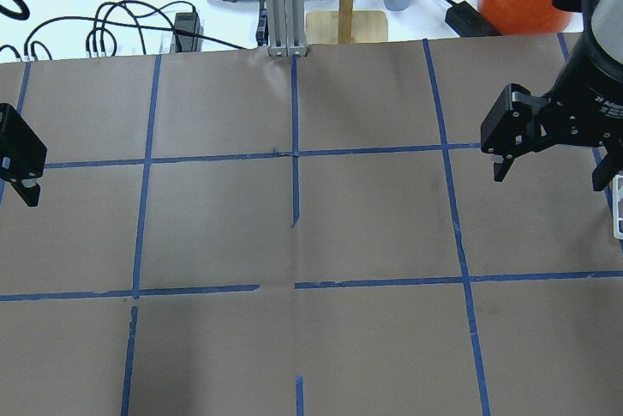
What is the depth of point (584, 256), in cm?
87.6
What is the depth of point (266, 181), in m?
0.959
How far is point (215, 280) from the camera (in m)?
0.896
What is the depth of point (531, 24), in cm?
110.4
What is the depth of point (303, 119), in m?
1.008
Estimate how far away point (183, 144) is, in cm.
100.0
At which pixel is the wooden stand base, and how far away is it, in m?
(348, 25), 1.144 m
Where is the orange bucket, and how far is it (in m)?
(511, 10), 1.102 m
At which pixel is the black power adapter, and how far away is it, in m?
(467, 21), 1.154 m
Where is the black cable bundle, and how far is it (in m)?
(182, 23), 1.209 m
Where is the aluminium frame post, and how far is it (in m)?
(285, 6), 0.970 m
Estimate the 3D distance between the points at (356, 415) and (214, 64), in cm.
67.8
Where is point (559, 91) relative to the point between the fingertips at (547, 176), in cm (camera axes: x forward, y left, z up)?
-11.0, 3.9, 4.3
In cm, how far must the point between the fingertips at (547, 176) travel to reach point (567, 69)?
14.2
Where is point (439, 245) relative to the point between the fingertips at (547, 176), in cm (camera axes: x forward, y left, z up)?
33.4, 1.6, -3.8
